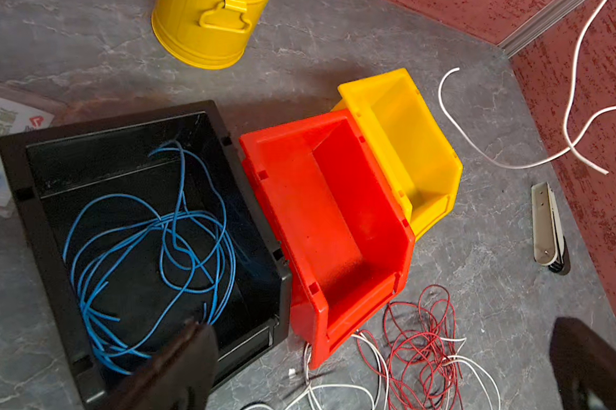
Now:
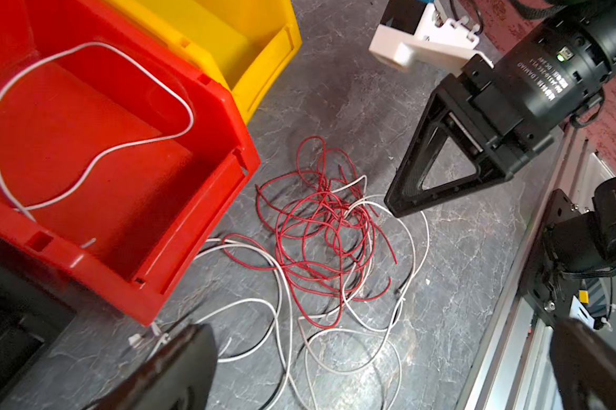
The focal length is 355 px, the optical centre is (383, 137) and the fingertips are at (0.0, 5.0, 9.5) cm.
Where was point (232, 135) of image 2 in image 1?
[401, 263]
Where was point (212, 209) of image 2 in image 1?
[371, 307]
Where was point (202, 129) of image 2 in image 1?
[379, 246]
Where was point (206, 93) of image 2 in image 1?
[402, 230]
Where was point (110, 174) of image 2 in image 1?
[314, 250]
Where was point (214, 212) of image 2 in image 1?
[371, 309]
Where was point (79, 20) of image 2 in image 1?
[355, 159]
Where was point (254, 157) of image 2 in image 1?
[403, 284]
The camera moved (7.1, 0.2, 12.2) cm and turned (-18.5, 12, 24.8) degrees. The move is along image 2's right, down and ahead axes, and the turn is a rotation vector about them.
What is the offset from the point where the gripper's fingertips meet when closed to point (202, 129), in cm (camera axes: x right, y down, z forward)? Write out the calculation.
Match in image 1: (379, 246)
Lens distortion: small
With the camera's turn undone = (379, 246) rotated by (18.5, -12, -24.8) degrees = (328, 140)
Disparity in x = 328 − 202 = 126 px
Pixels from centre = 328 − 383 = -55 px
Depth = (focal length × move right − pixels from centre × move ahead) ÷ disparity = (355 × 7.1 − (-55) × 12.2) ÷ 126 = (2520.5 − (-671)) ÷ 126 = 3191.5 ÷ 126 = 25.3 cm
Right of the camera = (x − centre x) × depth ÷ focal length = (202 − 383) × 25.3 ÷ 355 = -12.9 cm
Down from the camera = (y − centre y) × depth ÷ focal length = (129 − 137) × 25.3 ÷ 355 = -0.6 cm
From the fingertips = (right, down, depth) − fingertips = (-12.9, -0.6, 25.3) − (0.0, 5.0, 9.5) = (-12.9, -5.6, 15.8) cm
Is that point where the fingertips would close? no
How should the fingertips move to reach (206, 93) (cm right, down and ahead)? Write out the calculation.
Match in image 1: (402, 230)
Lens distortion: small
With the camera's turn undone = (402, 230) rotated by (18.5, -12, -24.8) degrees = (342, 116)
Disparity in x = 342 − 206 = 136 px
Pixels from centre = 342 − 383 = -41 px
Depth = (focal length × move right − pixels from centre × move ahead) ÷ disparity = (355 × 7.1 − (-41) × 12.2) ÷ 136 = (2520.5 − (-500.2)) ÷ 136 = 3020.7 ÷ 136 = 22.2 cm
Right of the camera ≈ -11.1 cm
Down from the camera ≈ -2.5 cm
From the fingertips = (right, down, depth) − fingertips = (-11.1, -2.5, 22.2) − (0.0, 5.0, 9.5) = (-11.1, -7.5, 12.7) cm
Is that point where the fingertips would close? no
